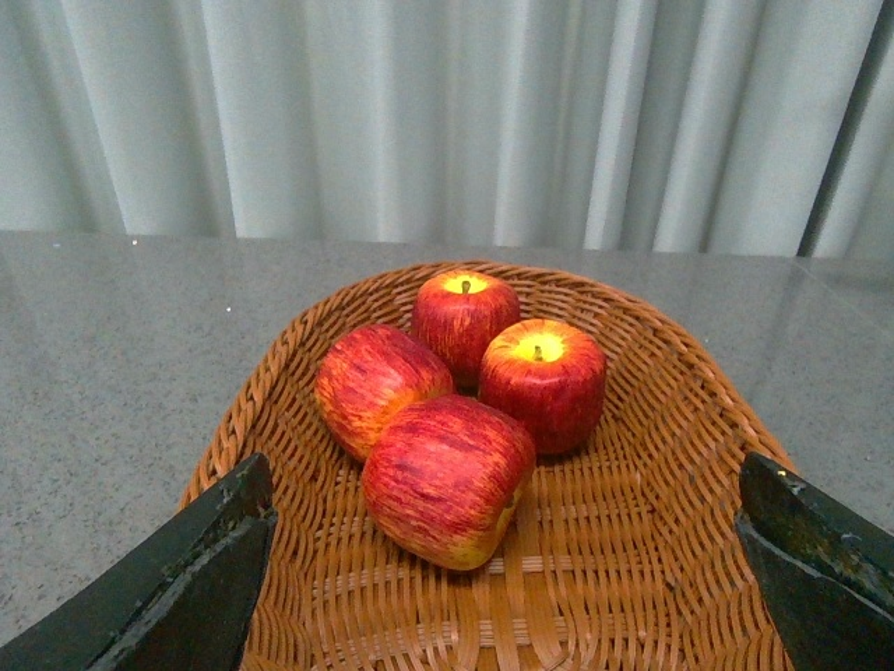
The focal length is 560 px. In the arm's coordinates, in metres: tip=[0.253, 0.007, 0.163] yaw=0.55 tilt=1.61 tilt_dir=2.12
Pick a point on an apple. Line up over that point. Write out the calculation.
Apple: at (449, 469)
Where the gripper would land: below the image
Offset right in the image ~ -0.005 m
Offset up in the image ~ 0.089 m
Image right, in the arm's axes = (cos(yaw), sin(yaw)) = (cos(0.55), sin(0.55)) = (0.853, 0.523)
Image up, in the arm's axes = (-sin(yaw), cos(yaw)) = (-0.523, 0.853)
Move = offset right * image right + offset up * image up = -0.005 * (0.853, 0.523) + 0.089 * (-0.523, 0.853) = (-0.051, 0.073) m
Target = tip + move = (0.253, 0.007) + (-0.051, 0.073) = (0.202, 0.080) m
Length of the move = sqrt((-0.051)**2 + 0.073**2) = 0.089 m
Lined up before the move (within 0.02 m)? 0.089 >= 0.02, so no
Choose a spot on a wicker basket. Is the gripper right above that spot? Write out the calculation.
Wicker basket: at (619, 569)
Where the gripper would land: below the image
Offset right in the image ~ 0.072 m
Offset up in the image ~ 0.091 m
Image right, in the arm's axes = (cos(yaw), sin(yaw)) = (cos(0.55), sin(0.55)) = (0.853, 0.523)
Image up, in the arm's axes = (-sin(yaw), cos(yaw)) = (-0.523, 0.853)
Move = offset right * image right + offset up * image up = 0.072 * (0.853, 0.523) + 0.091 * (-0.523, 0.853) = (0.014, 0.115) m
Target = tip + move = (0.253, 0.007) + (0.014, 0.115) = (0.267, 0.122) m
Length of the move = sqrt(0.014**2 + 0.115**2) = 0.116 m
Lined up (within 0.02 m)? 0.116 >= 0.02, so no
